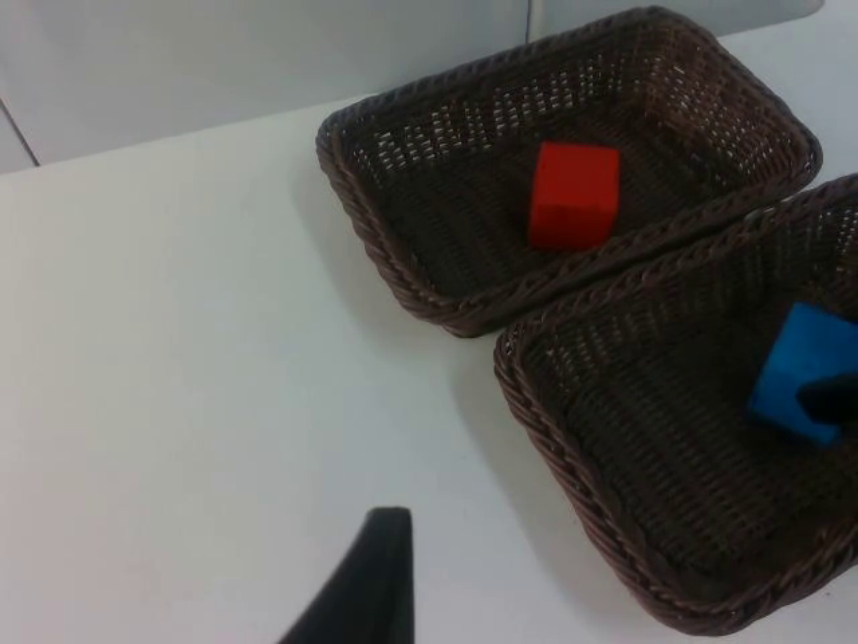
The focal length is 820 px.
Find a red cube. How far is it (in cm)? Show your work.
Pixel: (573, 196)
Opposite edges: (531, 193), (618, 202)
Apparent size = √((618 - 531)² + (202 - 193)²) = 87 px
True size ≈ 5.3 cm
Distance from the camera = focal length · true size / apparent size = 820 · 5.3 / 87 = 50.0 cm
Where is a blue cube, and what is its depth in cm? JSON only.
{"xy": [791, 389], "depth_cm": 44.6}
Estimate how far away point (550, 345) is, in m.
0.475
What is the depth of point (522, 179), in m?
0.591
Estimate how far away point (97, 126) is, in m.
0.618
